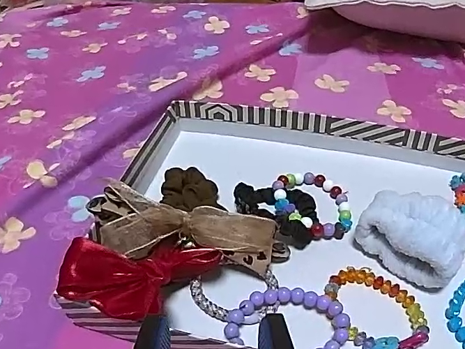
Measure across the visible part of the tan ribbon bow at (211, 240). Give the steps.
Real size ≈ 11.0 cm
Opposite edges: (109, 215), (271, 256)
Size in pixels = √((271 − 109)² + (256 − 215)²) = 167 px
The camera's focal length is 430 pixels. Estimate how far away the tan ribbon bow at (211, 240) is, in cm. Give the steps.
Distance = focal length × real size / size in pixels = 430 × 11.0 / 167 = 28.3 cm
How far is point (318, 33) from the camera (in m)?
0.57
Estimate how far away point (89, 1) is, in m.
0.73
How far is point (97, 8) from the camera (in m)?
0.72
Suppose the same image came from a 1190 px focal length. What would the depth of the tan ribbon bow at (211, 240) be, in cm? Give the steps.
Distance = focal length × real size / size in pixels = 1190 × 11.0 / 167 = 78.4 cm
